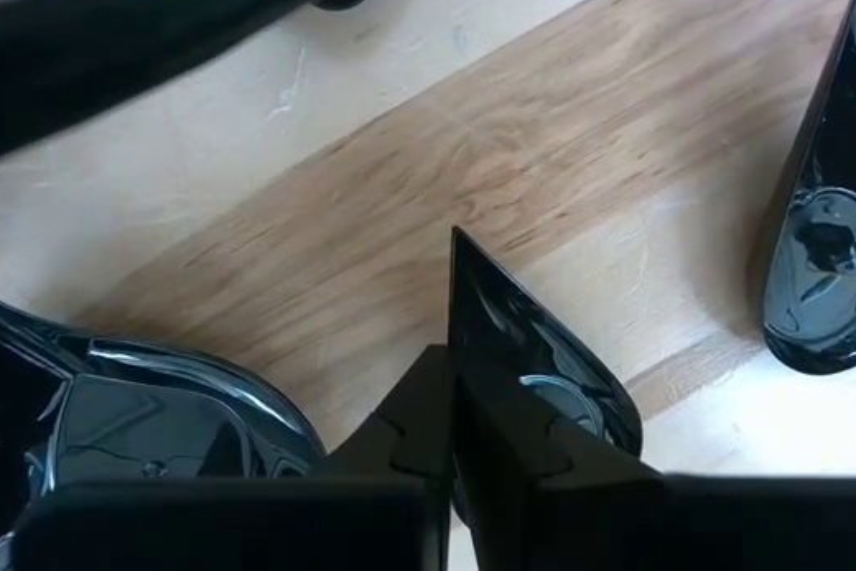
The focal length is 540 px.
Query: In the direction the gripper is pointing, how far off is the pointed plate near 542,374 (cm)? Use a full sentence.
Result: The remaining forward travel before the fingers are even with the pointed plate near 542,374 is 1.1 cm.
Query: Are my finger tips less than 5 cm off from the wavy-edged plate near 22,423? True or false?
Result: False.
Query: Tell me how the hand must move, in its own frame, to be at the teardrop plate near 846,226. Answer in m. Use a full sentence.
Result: In the end effector's frame, the offset from the fingertips to the teardrop plate near 846,226 is 0.092 m right, 0.026 m up and 0.023 m forward.
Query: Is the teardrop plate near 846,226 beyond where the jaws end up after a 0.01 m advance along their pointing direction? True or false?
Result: True.
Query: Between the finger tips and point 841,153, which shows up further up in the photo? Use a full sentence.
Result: In the photo, point 841,153 appears further up.
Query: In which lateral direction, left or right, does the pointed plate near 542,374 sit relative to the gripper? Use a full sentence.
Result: In this image, the pointed plate near 542,374 sits on the gripper's right.
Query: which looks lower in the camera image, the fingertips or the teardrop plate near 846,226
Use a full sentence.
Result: The fingertips are lower in the camera image.
